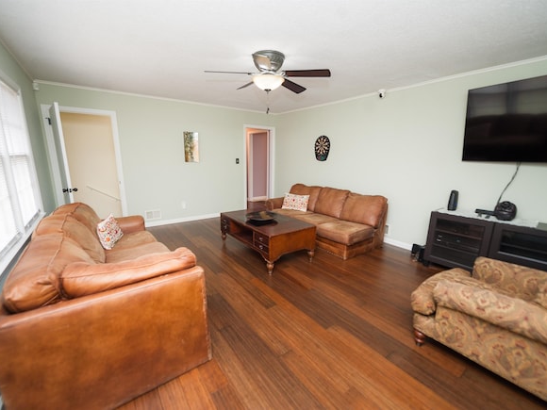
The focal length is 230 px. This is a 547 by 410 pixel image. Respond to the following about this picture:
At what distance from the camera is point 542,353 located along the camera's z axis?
4.38 ft

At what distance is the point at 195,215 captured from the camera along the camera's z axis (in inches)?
208

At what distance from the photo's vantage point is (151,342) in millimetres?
1418

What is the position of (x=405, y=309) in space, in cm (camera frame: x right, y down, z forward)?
(130, 103, 232)

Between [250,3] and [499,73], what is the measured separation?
303 cm

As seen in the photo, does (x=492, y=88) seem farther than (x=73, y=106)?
No

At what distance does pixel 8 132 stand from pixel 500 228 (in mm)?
5123

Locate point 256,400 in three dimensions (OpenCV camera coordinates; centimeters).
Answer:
(-11, 120, 145)

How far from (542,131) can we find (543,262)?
1351 mm

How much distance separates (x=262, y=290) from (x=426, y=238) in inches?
97.2

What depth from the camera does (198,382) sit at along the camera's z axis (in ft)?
5.11

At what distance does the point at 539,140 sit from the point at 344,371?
3.06 m

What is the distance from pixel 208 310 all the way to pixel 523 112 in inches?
153

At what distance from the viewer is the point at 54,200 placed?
3.71 metres

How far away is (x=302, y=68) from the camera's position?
9.39ft

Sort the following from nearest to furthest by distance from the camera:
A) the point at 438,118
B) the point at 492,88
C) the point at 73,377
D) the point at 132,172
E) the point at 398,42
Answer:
the point at 73,377, the point at 398,42, the point at 492,88, the point at 438,118, the point at 132,172

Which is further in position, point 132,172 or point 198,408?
point 132,172

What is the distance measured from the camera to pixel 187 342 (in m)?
1.57

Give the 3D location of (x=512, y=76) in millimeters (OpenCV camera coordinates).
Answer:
(2730, -1466, 2685)

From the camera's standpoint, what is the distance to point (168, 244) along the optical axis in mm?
3884

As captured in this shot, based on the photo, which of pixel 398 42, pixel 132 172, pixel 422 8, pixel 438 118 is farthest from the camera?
pixel 132 172

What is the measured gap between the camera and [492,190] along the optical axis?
293 cm

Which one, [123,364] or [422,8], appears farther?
[422,8]
